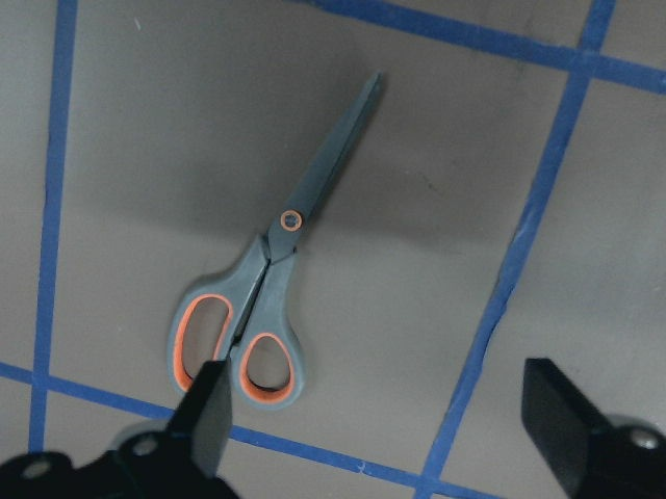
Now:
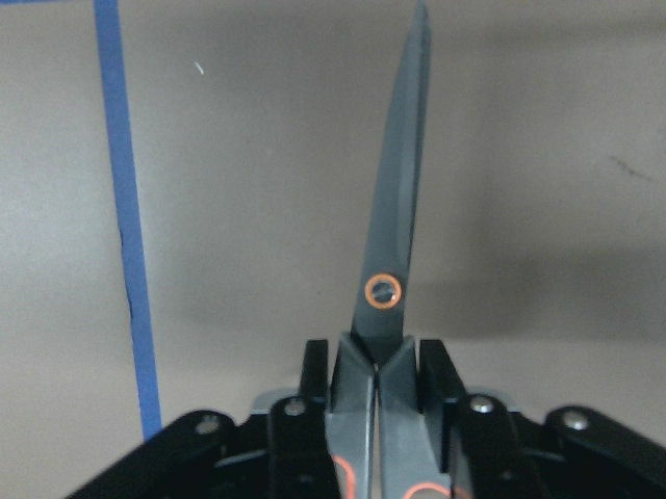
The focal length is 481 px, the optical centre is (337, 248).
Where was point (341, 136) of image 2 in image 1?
[235, 106]
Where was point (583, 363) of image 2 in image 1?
[371, 312]
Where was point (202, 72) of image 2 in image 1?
[139, 28]
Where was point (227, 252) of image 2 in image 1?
[131, 171]
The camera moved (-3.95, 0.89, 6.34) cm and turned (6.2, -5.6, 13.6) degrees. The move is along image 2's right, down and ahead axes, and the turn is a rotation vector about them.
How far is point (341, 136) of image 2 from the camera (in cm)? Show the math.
Match in image 1: (235, 106)
Lens distortion: small
With the camera's turn undone = (235, 106) rotated by (-6.2, 5.6, -13.6) degrees = (262, 184)
Disparity in x = 262 - 341 = -79 px
Pixels from centre = 262 - 337 = -75 px
Depth = (focal length * move right - pixels from centre * move ahead) / disparity = (481 * (-3.95) - (-75) * 6.34) / (-79) = (-1899.95 - (-475.5)) / (-79) = -1424.45 / (-79) = 18.0 cm
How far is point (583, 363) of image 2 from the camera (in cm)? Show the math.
Match in image 1: (371, 312)
Lens distortion: small
With the camera's turn undone = (371, 312) rotated by (-6.2, 5.6, -13.6) degrees = (440, 351)
Disparity in x = 440 - 583 = -143 px
Pixels from centre = 440 - 337 = 103 px
Depth = (focal length * move right - pixels from centre * move ahead) / disparity = (481 * (-3.95) - 103 * 6.34) / (-143) = (-1899.95 - 653.02) / (-143) = -2552.97 / (-143) = 17.9 cm
